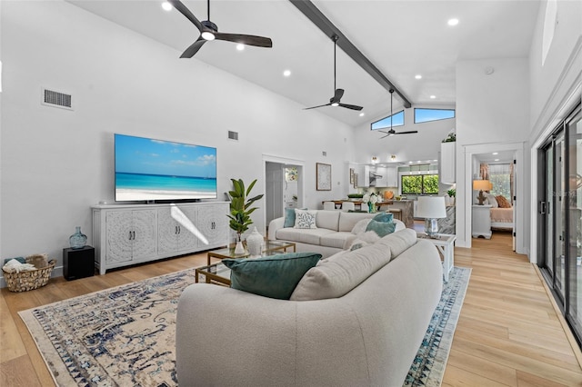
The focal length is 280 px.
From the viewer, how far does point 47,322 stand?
2438 millimetres

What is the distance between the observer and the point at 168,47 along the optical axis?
16.6 feet

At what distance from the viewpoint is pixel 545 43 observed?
3.44 metres

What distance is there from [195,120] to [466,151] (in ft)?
18.0

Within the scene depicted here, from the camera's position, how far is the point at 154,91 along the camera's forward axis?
4871 millimetres

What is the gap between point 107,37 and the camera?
14.0ft

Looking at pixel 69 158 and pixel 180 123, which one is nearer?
pixel 69 158

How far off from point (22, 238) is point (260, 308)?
399 centimetres

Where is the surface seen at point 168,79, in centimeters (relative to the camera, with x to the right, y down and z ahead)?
(-219, -204, 507)

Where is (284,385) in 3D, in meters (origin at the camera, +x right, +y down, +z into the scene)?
(-0.03, 0.71, 1.04)

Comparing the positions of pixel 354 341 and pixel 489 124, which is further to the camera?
pixel 489 124

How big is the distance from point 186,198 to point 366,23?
4326 millimetres

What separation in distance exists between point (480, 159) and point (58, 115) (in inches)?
332

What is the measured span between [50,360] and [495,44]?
23.1ft

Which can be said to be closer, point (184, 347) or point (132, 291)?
point (184, 347)

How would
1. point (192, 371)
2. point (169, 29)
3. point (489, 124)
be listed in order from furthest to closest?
point (489, 124), point (169, 29), point (192, 371)

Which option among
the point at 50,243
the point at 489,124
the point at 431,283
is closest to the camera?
the point at 431,283

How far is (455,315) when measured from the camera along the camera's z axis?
2580 mm

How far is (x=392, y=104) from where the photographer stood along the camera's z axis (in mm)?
9633

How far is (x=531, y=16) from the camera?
4.05 metres

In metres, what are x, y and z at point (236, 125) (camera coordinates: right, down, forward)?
(-1.21, -1.52, 6.36)

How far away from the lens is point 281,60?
5.96m

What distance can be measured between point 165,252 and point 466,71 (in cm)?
666
